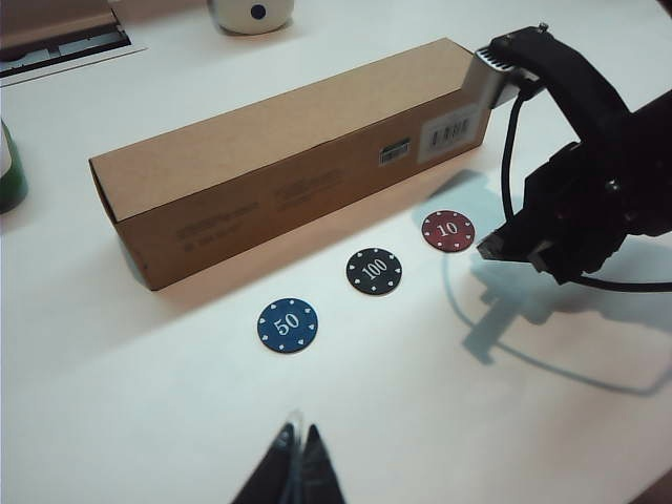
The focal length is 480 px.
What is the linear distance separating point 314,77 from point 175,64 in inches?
5.52

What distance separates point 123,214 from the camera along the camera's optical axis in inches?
10.58

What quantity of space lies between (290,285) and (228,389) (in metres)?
0.08

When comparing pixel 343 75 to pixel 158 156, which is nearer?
pixel 158 156

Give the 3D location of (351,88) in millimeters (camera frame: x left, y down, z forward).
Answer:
(-5, -119, 345)

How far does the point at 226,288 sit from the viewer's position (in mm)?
319

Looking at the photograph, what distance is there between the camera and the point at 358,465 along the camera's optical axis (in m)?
0.25

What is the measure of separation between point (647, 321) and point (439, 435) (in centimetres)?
15.8

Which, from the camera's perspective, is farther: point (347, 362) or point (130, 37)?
point (130, 37)

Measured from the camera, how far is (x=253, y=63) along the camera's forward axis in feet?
1.58

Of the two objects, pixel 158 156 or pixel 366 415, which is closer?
pixel 366 415

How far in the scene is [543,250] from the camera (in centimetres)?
25.9

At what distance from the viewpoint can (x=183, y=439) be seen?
260 millimetres

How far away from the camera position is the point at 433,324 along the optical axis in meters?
0.30

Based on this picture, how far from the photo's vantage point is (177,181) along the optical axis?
28.5cm

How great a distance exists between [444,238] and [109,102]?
1.081 ft

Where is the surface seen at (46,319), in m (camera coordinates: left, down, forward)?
(0.189, 0.042, 0.304)
